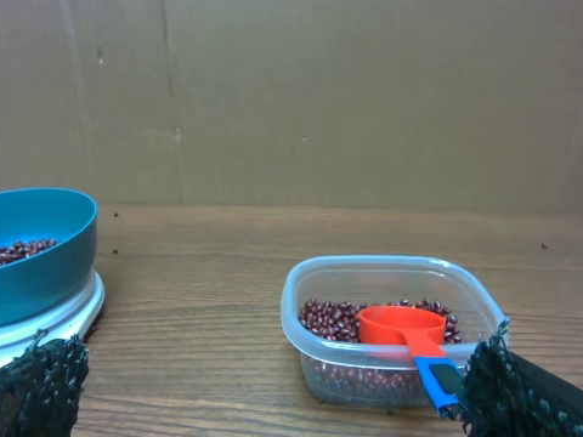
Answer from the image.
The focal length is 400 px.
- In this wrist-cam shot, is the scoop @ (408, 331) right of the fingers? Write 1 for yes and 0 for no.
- 1
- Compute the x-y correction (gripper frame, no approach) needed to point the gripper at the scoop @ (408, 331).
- 3.4 inches right / 4.4 inches down
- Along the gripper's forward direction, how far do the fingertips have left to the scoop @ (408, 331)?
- ~5.5 inches
